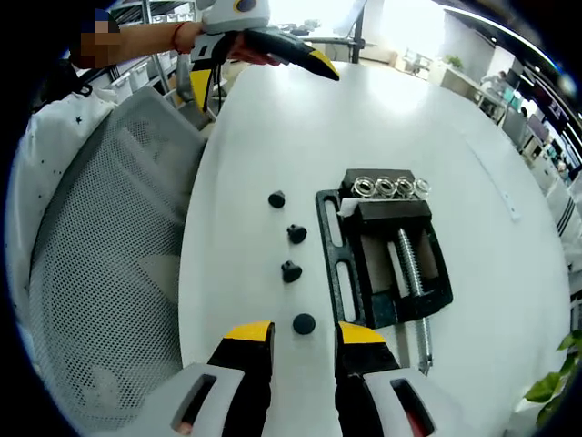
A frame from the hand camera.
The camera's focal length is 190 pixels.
The vise at x=386, y=256 vs the surface at x=272, y=96, which is nearer the lens? -> vise at x=386, y=256
Can you tell if the surface at x=301, y=172 is closer to the camera than the surface at x=414, y=135? -> Yep.
The surface at x=134, y=227 closer than the surface at x=365, y=127? -> Yep.
Camera distance of the surface at x=185, y=295? (Unit: cm) Just the number. -> 16.5
Is it more than 10 cm from the camera to the surface at x=281, y=108? -> Yep.
If you stretched a string from the vise at x=386, y=256 straight to the surface at x=301, y=172, how long would it be? (Unit: cm) Just the number. -> 14.3
